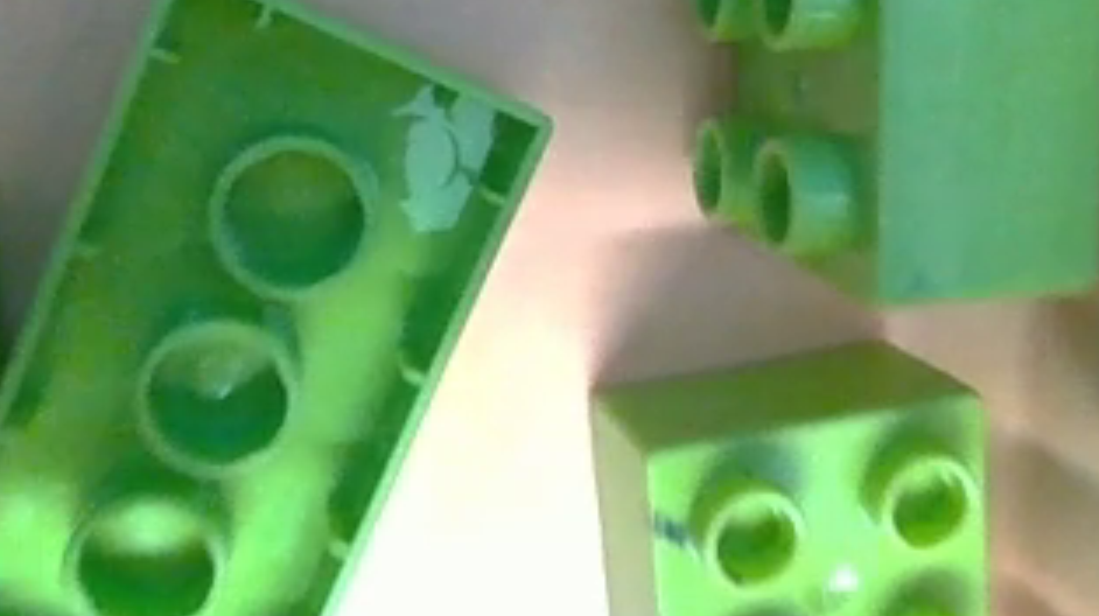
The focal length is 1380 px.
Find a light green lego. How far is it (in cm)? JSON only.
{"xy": [789, 505], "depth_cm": 11.6}
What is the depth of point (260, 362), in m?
0.11
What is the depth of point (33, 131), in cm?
11.5
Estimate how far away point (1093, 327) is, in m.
0.12
